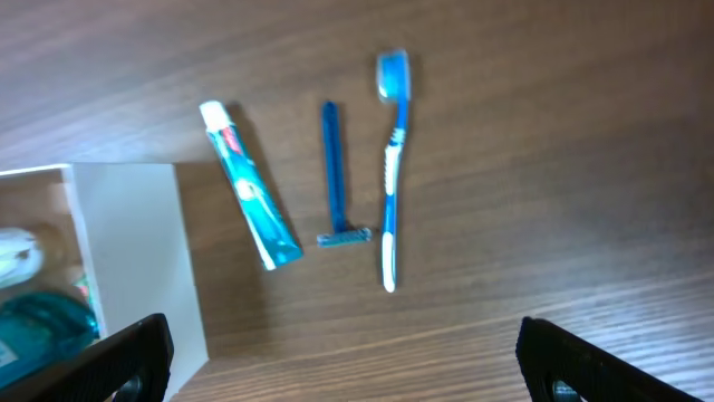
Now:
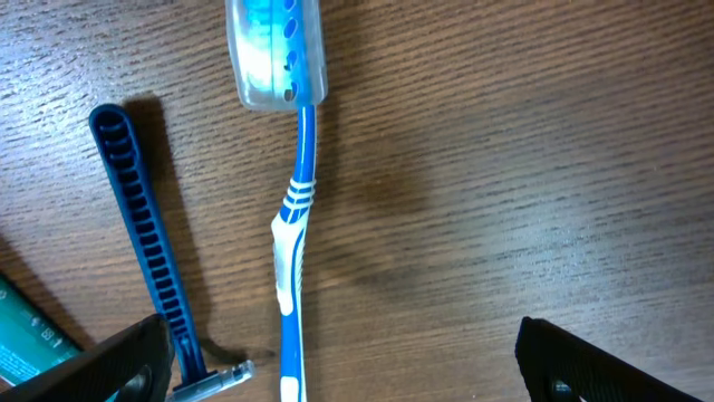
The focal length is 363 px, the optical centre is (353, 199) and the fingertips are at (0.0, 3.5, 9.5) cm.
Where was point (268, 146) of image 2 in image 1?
[385, 122]
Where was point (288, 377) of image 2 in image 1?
[387, 233]
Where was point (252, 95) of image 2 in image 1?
[384, 90]
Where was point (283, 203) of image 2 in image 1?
[391, 139]
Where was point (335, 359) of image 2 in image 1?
[410, 233]
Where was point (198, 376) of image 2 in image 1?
[342, 234]
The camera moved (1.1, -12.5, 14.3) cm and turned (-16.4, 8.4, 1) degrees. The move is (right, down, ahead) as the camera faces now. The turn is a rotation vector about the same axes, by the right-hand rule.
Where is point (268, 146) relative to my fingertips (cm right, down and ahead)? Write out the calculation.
Match in image 1: (385, 122)
Lens distortion: small
Corrected for the turn = (385, 122) rotated by (16.4, -8.4, -1) degrees = (329, 3)
Shift in y = 3 - 146 = -143 px
Pixels from centre = 3 - 199 = -196 px
Depth = (focal length * move down - pixels from centre * move ahead) / shift = (363 * (-12.5) - (-196) * 14.3) / (-143) = (-4537.5 - (-2802.8)) / (-143) = -1734.7 / (-143) = 12.1 cm
Right of the camera = (x - centre x) * depth / focal length = (268 - 353) * 12.1 / 363 = -2.8 cm
Down from the camera = (y - centre y) * depth / focal length = (146 - 199) * 12.1 / 363 = -1.8 cm
Offset = (right, down, depth) - fingertips = (-2.8, -1.8, 12.1) - (0.0, 3.5, 9.5) = (-2.8, -5.3, 2.6) cm
Between the fingers? no
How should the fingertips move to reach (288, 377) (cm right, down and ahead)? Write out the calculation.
Match in image 1: (387, 233)
Lens distortion: small
Corrected for the turn = (387, 233) rotated by (16.4, -8.4, -1) degrees = (333, 128)
Shift in y = 128 - 377 = -249 px
Pixels from centre = 128 - 199 = -71 px
Depth = (focal length * move down - pixels from centre * move ahead) / shift = (363 * (-12.5) - (-71) * 14.3) / (-249) = (-4537.5 - (-1015.3)) / (-249) = -3522.2 / (-249) = 14.1 cm
Right of the camera = (x - centre x) * depth / focal length = (288 - 353) * 14.1 / 363 = -2.5 cm
Down from the camera = (y - centre y) * depth / focal length = (377 - 199) * 14.1 / 363 = 6.9 cm
Offset = (right, down, depth) - fingertips = (-2.5, 6.9, 14.1) - (0.0, 3.5, 9.5) = (-2.5, 3.4, 4.6) cm
Between the fingers? no
